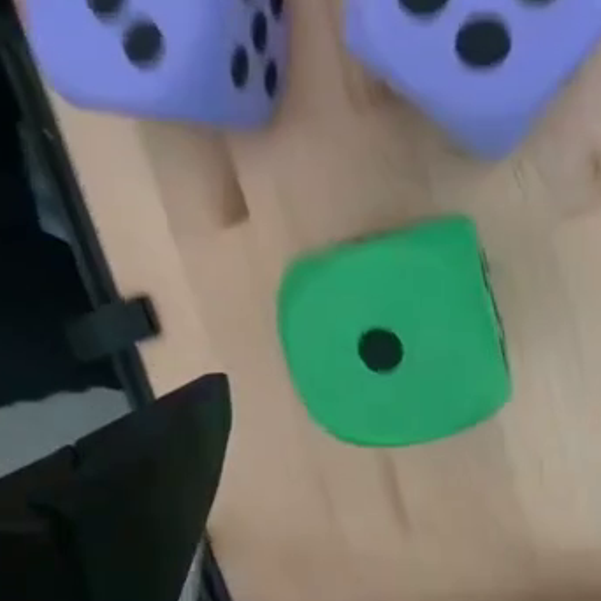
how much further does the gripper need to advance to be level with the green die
Roughly 3.6 inches ahead of the tips.
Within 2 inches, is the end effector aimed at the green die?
yes
